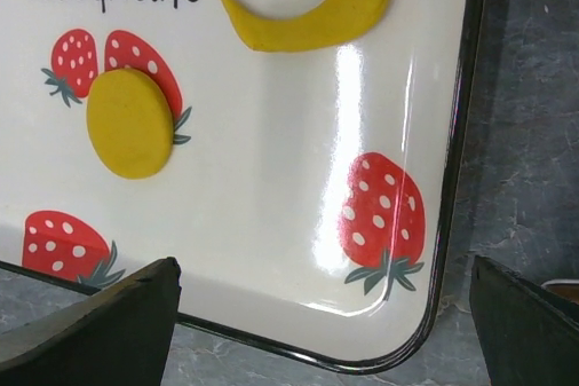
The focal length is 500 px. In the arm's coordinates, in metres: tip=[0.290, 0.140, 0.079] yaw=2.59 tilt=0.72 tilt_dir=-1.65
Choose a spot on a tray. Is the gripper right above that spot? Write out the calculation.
Tray: at (280, 234)
Going straight down, the gripper lands at: (387, 213)
Error right in the picture ≈ -0.052 m
Error up in the picture ≈ -0.014 m
Picture right, in the arm's axes = (cos(yaw), sin(yaw)) = (cos(2.59), sin(2.59)) = (-0.852, 0.524)
Picture up, in the arm's axes = (-sin(yaw), cos(yaw)) = (-0.524, -0.852)
Move = error right · picture right + error up · picture up = -0.052 · (-0.852, 0.524) + (-0.014) · (-0.524, -0.852) = (0.052, -0.015) m
Target = tip + move = (0.290, 0.140) + (0.052, -0.015) = (0.342, 0.125) m
Length of the move = √(0.052² + (-0.015)²) = 0.054 m
Lined up (within 0.02 m)? 0.054 ≥ 0.02, so no
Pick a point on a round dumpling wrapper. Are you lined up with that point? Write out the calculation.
Round dumpling wrapper: at (129, 123)
Going straight down, the gripper lands at: (387, 213)
Error right in the picture ≈ -0.130 m
Error up in the picture ≈ 0.036 m
Picture right, in the arm's axes = (cos(yaw), sin(yaw)) = (cos(2.59), sin(2.59)) = (-0.852, 0.524)
Picture up, in the arm's axes = (-sin(yaw), cos(yaw)) = (-0.524, -0.852)
Move = error right · picture right + error up · picture up = -0.130 · (-0.852, 0.524) + 0.036 · (-0.524, -0.852) = (0.092, -0.099) m
Target = tip + move = (0.290, 0.140) + (0.092, -0.099) = (0.382, 0.041) m
Length of the move = √(0.092² + (-0.099)²) = 0.135 m
Lined up (within 0.02 m)? 0.135 ≥ 0.02, so no
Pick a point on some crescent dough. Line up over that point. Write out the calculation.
Crescent dough: at (318, 14)
Going straight down, the gripper lands at: (387, 213)
Error right in the picture ≈ -0.029 m
Error up in the picture ≈ 0.081 m
Picture right, in the arm's axes = (cos(yaw), sin(yaw)) = (cos(2.59), sin(2.59)) = (-0.852, 0.524)
Picture up, in the arm's axes = (-sin(yaw), cos(yaw)) = (-0.524, -0.852)
Move = error right · picture right + error up · picture up = -0.029 · (-0.852, 0.524) + 0.081 · (-0.524, -0.852) = (-0.018, -0.084) m
Target = tip + move = (0.290, 0.140) + (-0.018, -0.084) = (0.272, 0.056) m
Length of the move = √((-0.018)² + (-0.084)²) = 0.086 m
Lined up before moving (within 0.02 m)? 0.086 ≥ 0.02, so no
